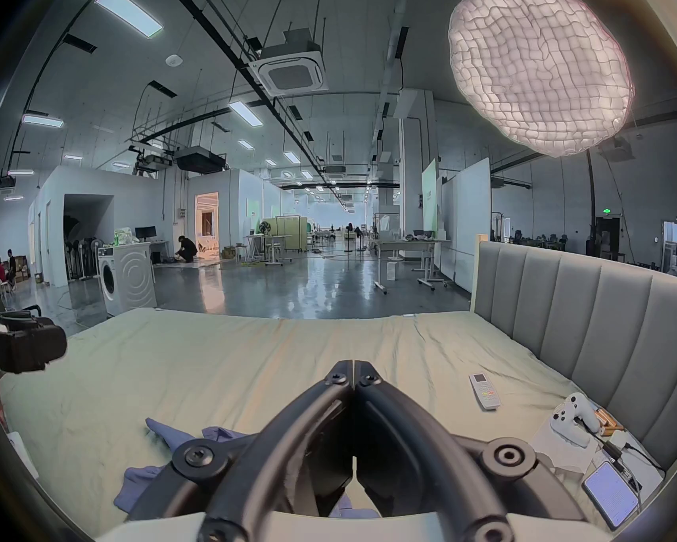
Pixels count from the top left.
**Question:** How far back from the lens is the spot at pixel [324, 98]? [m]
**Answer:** It's about 5.463 metres away.

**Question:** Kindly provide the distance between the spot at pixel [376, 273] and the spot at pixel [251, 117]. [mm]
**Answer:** 4327 millimetres

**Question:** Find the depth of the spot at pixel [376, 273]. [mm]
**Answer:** It's about 4501 millimetres away.

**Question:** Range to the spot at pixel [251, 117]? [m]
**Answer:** The camera is 3.905 metres from the spot at pixel [251, 117].

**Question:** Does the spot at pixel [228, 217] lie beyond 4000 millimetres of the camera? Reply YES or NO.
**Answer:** YES.

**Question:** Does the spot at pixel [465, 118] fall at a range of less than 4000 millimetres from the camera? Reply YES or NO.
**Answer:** NO.

